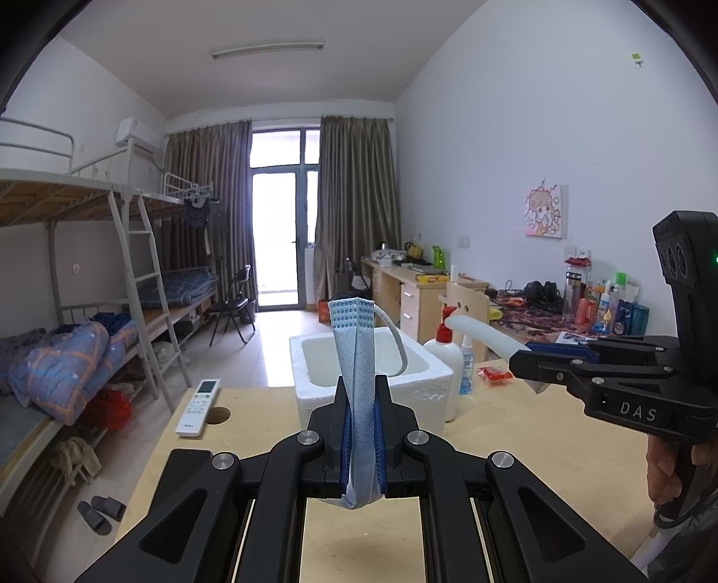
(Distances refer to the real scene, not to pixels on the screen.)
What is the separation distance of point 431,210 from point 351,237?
1.259 m

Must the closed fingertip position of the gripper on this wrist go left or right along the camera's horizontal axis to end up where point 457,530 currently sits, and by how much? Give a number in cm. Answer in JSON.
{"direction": "right", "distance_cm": 2.1}

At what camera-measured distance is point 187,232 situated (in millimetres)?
3105

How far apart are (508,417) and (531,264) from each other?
1.299 metres

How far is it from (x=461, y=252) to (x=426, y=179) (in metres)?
1.056

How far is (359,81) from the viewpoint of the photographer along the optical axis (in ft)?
8.541

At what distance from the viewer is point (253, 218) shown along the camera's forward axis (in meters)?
3.396

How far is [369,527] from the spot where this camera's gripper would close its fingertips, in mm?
244

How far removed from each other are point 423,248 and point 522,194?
1.614 meters

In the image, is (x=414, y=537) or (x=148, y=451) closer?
(x=414, y=537)

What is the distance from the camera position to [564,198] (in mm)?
1056

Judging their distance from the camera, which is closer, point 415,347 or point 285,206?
point 415,347

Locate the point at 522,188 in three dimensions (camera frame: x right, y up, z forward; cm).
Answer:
(98.7, 75.9, 136.1)

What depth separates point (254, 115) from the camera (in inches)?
114.21

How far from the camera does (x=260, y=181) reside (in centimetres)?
333.2

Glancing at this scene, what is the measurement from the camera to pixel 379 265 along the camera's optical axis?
273.7 cm

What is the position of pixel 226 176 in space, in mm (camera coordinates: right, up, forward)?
(-1772, 1786, 3017)

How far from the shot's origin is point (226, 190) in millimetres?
3065

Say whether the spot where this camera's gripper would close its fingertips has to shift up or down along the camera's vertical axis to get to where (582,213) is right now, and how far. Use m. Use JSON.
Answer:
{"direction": "up", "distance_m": 0.517}

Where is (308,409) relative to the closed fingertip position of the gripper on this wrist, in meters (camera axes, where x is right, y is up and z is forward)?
(-0.050, -0.059, 0.123)

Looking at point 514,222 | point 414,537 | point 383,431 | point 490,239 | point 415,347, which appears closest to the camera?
point 383,431

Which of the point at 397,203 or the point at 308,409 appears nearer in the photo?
the point at 308,409

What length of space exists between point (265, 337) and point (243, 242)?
140.8 centimetres

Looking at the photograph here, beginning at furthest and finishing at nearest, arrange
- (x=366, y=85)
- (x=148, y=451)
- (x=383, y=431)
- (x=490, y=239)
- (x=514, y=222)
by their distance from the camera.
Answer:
1. (x=366, y=85)
2. (x=490, y=239)
3. (x=514, y=222)
4. (x=148, y=451)
5. (x=383, y=431)

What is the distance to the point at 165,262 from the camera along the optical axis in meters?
3.125

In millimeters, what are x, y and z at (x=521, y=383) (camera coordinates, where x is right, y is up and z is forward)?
(369, -163, 547)

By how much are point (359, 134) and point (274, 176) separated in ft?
4.312
